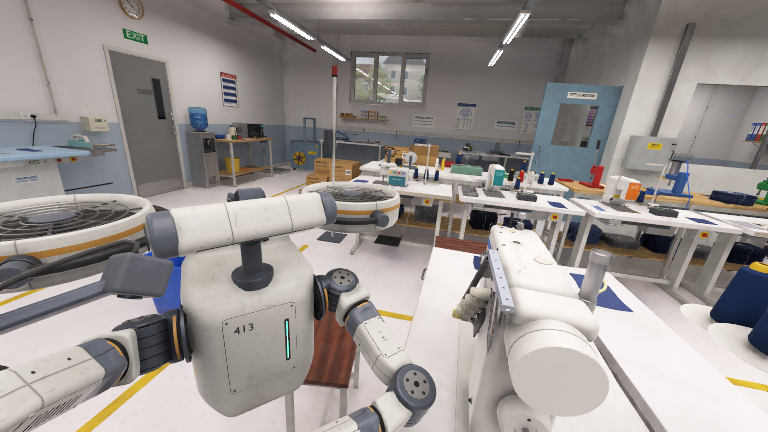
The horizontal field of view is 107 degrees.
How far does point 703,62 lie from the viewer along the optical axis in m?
3.55

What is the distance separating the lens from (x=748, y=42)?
11.194 ft

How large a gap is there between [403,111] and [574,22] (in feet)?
11.99

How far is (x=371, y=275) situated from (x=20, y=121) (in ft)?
13.19

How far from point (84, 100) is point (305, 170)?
439.4cm

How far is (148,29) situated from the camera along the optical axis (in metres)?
4.09

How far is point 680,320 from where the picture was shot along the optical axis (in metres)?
2.30

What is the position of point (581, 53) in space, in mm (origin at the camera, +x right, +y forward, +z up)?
(3828, 5521, 3150)

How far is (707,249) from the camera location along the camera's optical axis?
9.956 ft

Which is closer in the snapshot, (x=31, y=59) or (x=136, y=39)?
(x=31, y=59)

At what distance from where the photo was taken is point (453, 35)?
6348mm

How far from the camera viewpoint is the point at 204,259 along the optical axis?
2.048ft

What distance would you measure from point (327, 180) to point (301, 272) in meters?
4.52

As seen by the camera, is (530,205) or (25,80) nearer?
(530,205)

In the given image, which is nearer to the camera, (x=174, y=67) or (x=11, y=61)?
(x=11, y=61)

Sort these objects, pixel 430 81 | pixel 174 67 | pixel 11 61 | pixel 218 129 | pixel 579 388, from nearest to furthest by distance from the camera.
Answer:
pixel 579 388 < pixel 11 61 < pixel 174 67 < pixel 218 129 < pixel 430 81

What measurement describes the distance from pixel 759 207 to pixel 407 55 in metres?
6.29

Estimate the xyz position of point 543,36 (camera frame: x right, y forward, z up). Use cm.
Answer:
(335.3, 598.8, 377.3)

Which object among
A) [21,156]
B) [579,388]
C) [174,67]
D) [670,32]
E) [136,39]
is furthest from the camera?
[174,67]

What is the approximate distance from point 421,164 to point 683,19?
3.62 m

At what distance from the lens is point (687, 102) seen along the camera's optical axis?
3.70m

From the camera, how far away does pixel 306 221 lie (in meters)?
0.54

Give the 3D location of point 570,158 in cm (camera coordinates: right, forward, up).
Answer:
(288.4, 440.4, 88.9)
